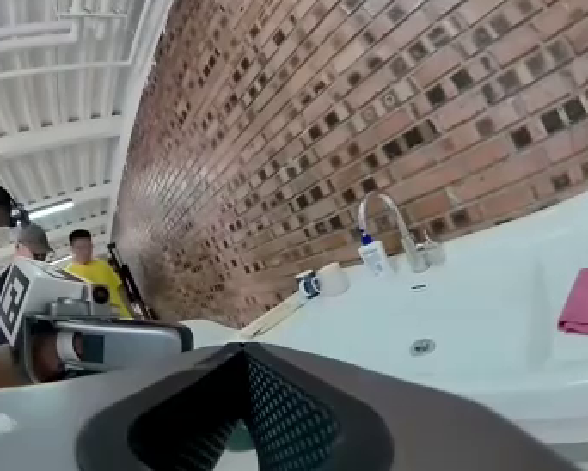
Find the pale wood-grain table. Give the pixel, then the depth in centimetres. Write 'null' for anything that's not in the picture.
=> null
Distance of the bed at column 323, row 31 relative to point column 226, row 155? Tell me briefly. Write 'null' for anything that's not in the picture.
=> null
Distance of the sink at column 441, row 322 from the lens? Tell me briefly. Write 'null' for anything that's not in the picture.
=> The distance between the lens and the sink at column 441, row 322 is 47.9 cm.
